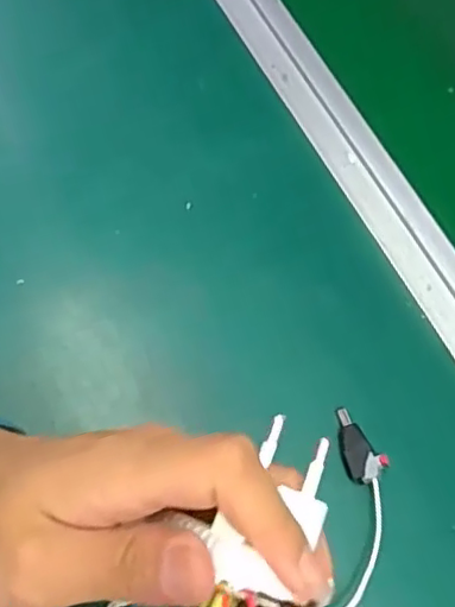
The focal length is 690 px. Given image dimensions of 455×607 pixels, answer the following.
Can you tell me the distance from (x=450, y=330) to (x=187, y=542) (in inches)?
10.03

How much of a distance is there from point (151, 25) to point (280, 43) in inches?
3.46

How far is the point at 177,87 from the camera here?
44.6 cm

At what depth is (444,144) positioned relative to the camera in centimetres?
57.4

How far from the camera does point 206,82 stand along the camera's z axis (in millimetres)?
449

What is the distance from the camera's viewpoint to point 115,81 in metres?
0.446

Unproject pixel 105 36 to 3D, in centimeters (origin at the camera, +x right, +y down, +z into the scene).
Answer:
(-8.2, -17.9, 45.5)

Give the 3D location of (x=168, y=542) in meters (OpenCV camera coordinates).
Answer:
(-0.016, 0.065, 0.188)

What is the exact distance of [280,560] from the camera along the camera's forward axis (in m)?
0.179

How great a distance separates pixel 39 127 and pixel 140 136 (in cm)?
6.4

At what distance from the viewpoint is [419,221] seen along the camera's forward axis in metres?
0.410

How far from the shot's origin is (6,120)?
1.423 feet

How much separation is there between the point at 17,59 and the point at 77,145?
0.242 feet

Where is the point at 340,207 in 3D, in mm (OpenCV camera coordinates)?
(68, -58, 410)

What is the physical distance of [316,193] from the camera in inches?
16.28

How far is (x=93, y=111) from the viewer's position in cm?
43.8
